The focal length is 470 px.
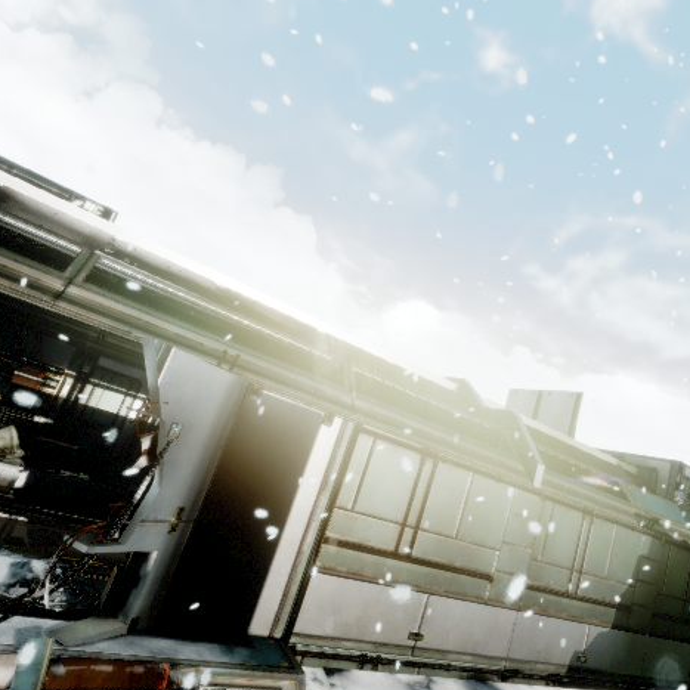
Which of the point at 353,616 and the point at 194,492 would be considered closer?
the point at 194,492

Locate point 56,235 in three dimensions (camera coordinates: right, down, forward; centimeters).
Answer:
(-331, -125, 593)

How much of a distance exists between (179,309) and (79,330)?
2.71 metres

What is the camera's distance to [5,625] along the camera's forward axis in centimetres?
438

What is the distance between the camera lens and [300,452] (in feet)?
19.4

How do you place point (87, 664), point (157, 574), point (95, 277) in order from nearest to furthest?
point (87, 664) → point (157, 574) → point (95, 277)

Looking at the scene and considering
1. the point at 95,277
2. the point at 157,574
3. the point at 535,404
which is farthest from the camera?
the point at 535,404

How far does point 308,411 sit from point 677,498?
464 inches

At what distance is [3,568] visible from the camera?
206 inches

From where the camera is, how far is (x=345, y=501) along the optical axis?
19.5 ft

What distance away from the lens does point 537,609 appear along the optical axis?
283 inches

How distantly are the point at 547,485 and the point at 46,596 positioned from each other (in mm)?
7157

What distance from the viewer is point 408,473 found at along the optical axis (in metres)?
6.36

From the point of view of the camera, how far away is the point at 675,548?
8.82 meters

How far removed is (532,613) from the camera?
23.4ft

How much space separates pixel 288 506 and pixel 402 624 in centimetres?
232

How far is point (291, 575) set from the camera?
5775 millimetres

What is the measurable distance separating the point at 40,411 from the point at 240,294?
7050 mm

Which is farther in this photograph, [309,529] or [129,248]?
[129,248]

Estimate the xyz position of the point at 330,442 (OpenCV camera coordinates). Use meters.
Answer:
(-0.16, 1.27, 6.08)

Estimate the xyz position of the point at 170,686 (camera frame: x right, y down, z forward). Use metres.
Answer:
(-1.50, 3.00, 4.26)

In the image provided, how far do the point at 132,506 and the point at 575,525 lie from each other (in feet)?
22.5

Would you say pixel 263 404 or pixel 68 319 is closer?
pixel 263 404
